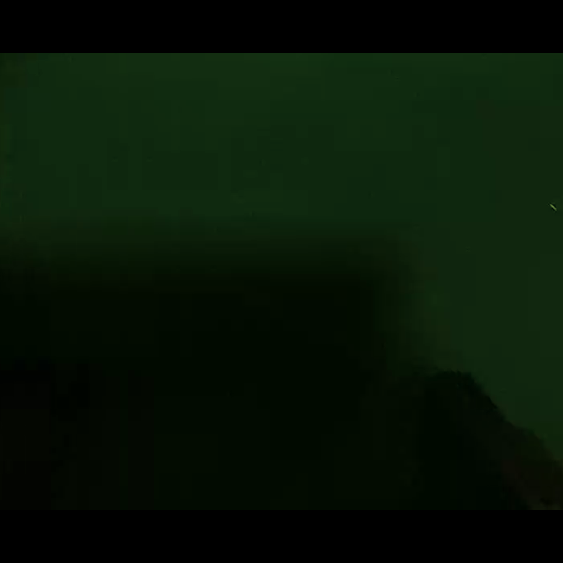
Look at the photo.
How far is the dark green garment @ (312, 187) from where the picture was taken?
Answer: 11.1 centimetres
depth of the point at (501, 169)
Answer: 11.8 centimetres
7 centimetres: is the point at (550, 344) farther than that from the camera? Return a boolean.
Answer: true
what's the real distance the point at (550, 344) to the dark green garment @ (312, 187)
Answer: 7.5 centimetres
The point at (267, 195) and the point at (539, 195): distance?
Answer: 7.4 centimetres
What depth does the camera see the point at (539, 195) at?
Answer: 11.9 centimetres
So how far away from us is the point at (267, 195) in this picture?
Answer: 10.9 centimetres
